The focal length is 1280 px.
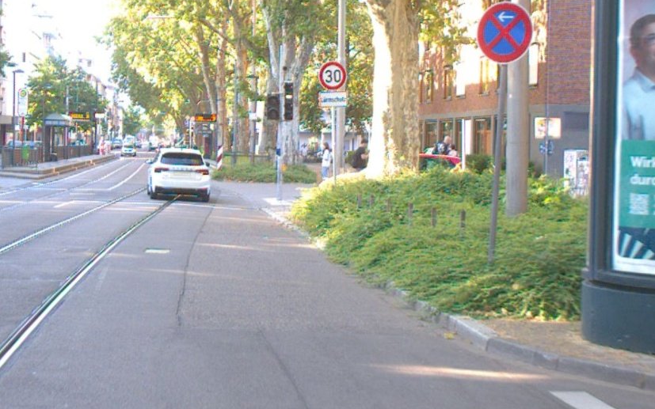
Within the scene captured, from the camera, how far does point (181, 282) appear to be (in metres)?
14.5

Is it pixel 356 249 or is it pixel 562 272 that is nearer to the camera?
pixel 562 272

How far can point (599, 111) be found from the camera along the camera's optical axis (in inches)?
404

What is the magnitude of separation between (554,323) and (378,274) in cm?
479

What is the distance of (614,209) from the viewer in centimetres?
1025

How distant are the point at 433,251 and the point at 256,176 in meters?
37.8

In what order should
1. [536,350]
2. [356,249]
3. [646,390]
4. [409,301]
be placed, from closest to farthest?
[646,390]
[536,350]
[409,301]
[356,249]

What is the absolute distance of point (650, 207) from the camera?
10010 mm

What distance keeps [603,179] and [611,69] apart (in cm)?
83

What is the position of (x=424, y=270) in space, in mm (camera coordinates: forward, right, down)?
(13776, 1026, 659)

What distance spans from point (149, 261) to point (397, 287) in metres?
3.79

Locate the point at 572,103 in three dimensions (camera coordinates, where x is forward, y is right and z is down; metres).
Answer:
(56.15, 10.50, -4.20)

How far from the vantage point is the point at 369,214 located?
66.3ft

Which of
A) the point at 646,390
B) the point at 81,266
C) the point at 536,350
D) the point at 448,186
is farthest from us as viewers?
the point at 448,186

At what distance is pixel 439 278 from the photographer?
13436 mm

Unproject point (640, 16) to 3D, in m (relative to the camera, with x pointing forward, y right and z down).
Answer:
(10.05, 2.40, -1.39)

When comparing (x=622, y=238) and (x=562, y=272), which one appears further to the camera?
(x=562, y=272)

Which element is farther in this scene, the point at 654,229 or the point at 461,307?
the point at 461,307

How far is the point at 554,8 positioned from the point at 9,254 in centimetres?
4201

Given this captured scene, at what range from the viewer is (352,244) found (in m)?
18.9

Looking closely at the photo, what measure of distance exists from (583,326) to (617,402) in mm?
2630

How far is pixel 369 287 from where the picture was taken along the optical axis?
49.8ft

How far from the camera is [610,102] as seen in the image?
1024 centimetres
